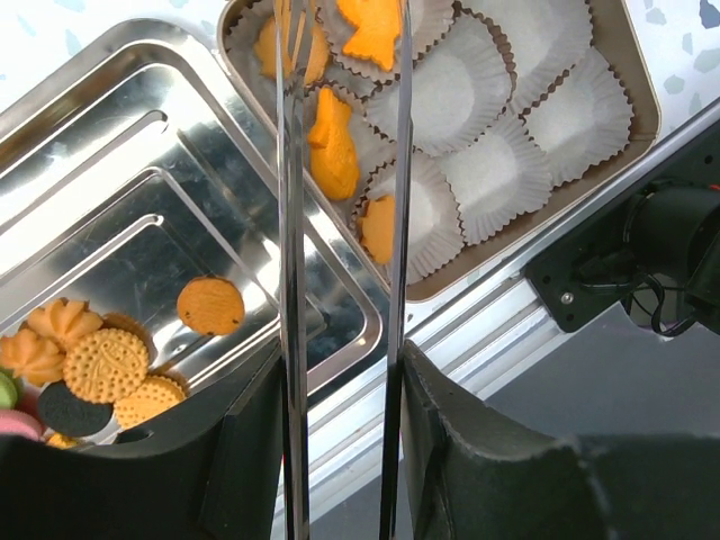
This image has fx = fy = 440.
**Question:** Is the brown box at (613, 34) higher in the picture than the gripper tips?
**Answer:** yes

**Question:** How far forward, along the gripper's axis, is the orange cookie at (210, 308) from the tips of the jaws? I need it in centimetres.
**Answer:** 9.7 cm

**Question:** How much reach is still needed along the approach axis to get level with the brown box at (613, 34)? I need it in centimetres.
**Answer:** 17.6 cm

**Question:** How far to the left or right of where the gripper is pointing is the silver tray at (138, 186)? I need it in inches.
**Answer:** 5.2 in to the left

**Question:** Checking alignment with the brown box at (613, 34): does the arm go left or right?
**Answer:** right

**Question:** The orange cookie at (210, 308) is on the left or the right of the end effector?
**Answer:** left

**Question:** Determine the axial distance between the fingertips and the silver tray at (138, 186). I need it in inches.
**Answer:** 5.4 in

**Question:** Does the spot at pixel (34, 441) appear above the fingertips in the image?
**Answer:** no

